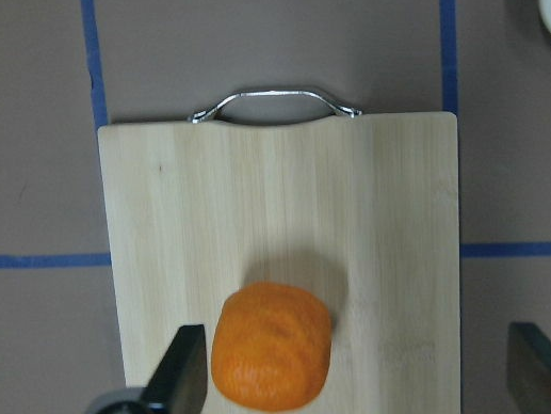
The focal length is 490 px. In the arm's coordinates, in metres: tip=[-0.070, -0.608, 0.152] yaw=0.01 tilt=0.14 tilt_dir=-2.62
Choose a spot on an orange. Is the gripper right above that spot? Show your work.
Orange: at (272, 336)
Spot straight below the gripper: (364, 208)
Offset right in the image ~ -0.051 m
Offset up in the image ~ -0.062 m
Image right, in the arm's axes = (cos(yaw), sin(yaw)) = (cos(0.01), sin(0.01)) = (1.000, 0.010)
Image up, in the arm's axes = (-sin(yaw), cos(yaw)) = (-0.010, 1.000)
Move = offset right * image right + offset up * image up = -0.051 * (1.000, 0.010) + (-0.062) * (-0.010, 1.000) = (-0.050, -0.063) m
Goal = tip + move = (-0.070, -0.608) + (-0.050, -0.063) = (-0.120, -0.671) m
Length of the move = sqrt((-0.050)**2 + (-0.063)**2) = 0.080 m
Lined up (within 0.02 m)? 0.080 >= 0.02, so no
